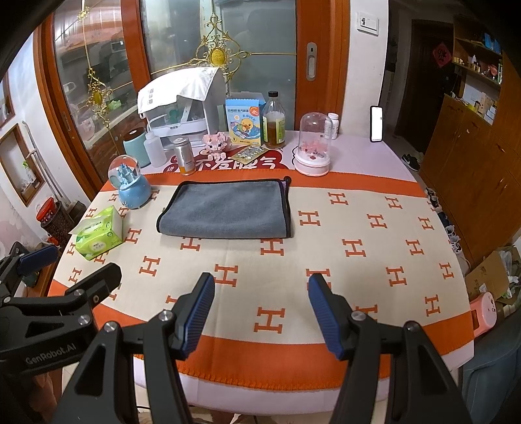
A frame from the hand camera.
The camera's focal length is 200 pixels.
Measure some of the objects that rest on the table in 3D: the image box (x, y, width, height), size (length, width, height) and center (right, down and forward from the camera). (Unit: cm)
gray towel: [157, 177, 134, 62], [29.2, 17.9, 3.0], [-8.1, -1.5, 45.8] cm

